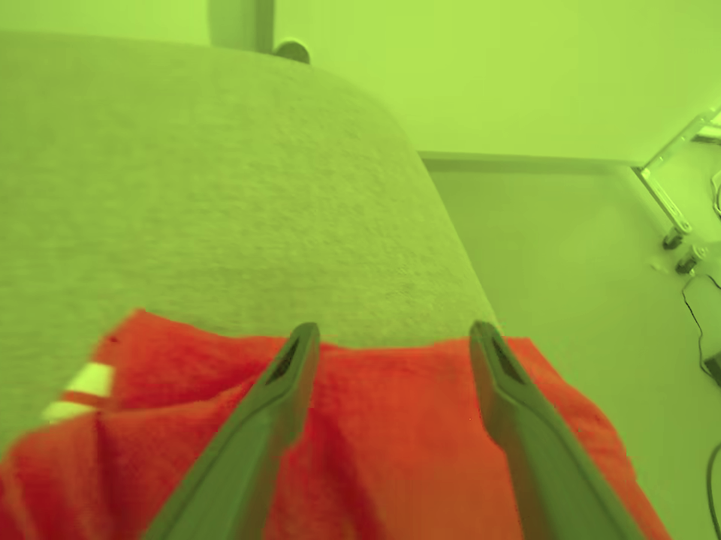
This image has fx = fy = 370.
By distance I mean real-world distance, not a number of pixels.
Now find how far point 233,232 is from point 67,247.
about 2.7 in
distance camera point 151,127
about 8.6 in
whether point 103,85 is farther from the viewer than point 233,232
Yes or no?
yes
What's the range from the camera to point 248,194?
about 8.3 in
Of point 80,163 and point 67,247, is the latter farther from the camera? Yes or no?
no
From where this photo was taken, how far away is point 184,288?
about 6.7 in
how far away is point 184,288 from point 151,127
about 4.4 in
